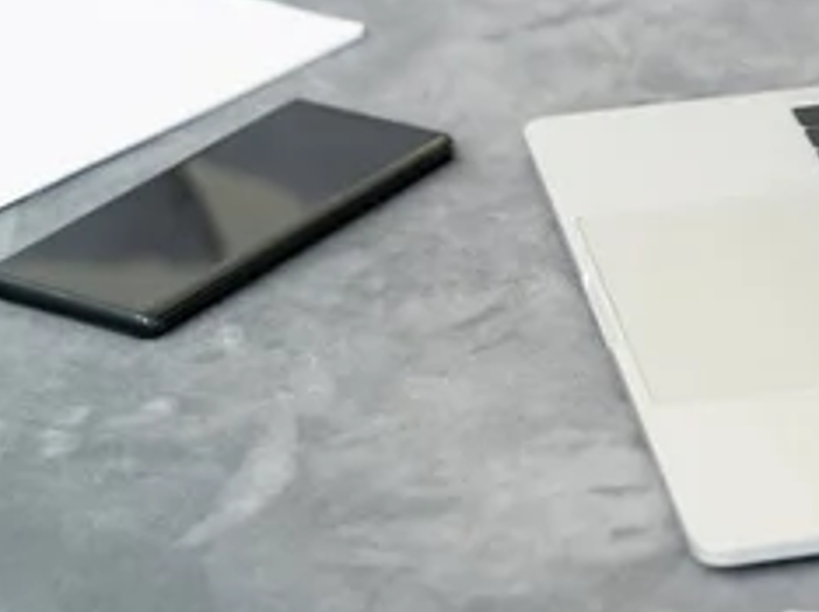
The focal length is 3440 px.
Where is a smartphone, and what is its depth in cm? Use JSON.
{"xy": [218, 218], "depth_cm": 111.3}
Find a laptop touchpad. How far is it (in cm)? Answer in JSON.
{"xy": [747, 299], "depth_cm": 106.3}
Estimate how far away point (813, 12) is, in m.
1.293
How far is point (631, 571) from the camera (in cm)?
96.1
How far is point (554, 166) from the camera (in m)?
1.148
